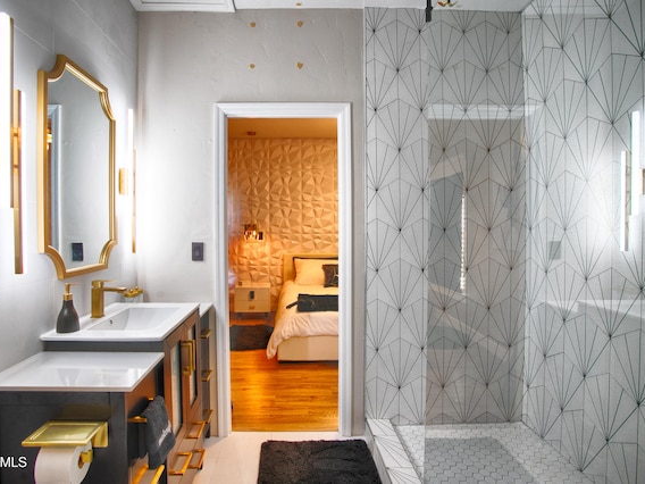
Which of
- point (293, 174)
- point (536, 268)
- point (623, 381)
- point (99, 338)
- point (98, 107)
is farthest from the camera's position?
point (293, 174)

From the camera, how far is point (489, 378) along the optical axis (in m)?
1.51

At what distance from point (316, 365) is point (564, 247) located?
316cm

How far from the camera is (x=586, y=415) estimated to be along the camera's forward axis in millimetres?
1161

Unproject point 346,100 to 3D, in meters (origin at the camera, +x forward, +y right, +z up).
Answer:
(2.69, 0.15, 0.86)

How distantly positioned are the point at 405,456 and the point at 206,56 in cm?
251

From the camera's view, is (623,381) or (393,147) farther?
(393,147)

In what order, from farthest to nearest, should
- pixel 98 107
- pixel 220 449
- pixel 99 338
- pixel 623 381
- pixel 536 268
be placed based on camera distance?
1. pixel 220 449
2. pixel 98 107
3. pixel 99 338
4. pixel 536 268
5. pixel 623 381

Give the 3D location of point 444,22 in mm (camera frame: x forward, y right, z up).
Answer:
(1623, 443, 800)

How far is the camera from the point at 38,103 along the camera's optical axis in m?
1.70

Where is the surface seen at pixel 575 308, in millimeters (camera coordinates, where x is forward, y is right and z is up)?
(1200, 674, -177)

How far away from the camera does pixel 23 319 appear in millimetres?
1592

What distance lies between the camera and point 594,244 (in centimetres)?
113

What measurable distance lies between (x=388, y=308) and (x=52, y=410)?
5.95 feet

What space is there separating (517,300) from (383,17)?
6.41ft

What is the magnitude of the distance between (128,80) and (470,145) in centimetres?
202

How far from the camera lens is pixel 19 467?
1338 millimetres

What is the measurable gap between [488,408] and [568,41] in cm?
115

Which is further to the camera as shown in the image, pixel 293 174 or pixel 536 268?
pixel 293 174

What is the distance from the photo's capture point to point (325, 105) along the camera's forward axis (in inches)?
105

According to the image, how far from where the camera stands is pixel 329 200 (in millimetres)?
5661

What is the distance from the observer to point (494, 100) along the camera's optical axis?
144 cm

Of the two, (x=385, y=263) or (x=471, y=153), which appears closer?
(x=471, y=153)
